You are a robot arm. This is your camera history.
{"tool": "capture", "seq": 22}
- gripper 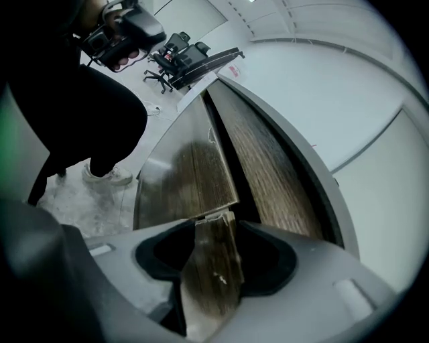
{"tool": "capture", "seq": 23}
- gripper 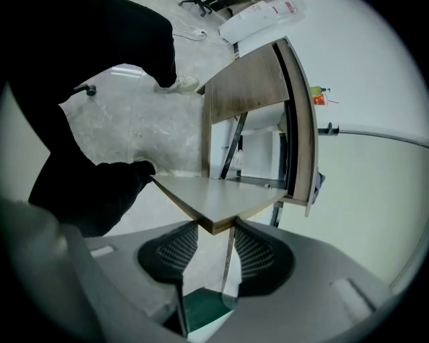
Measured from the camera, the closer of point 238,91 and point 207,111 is point 238,91.
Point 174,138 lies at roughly 71.1 centimetres from the camera.
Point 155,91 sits 56.2 centimetres from the camera.
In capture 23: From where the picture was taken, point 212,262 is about 125.7 centimetres away.
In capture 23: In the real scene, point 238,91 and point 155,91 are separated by 58.6 centimetres, point to point.
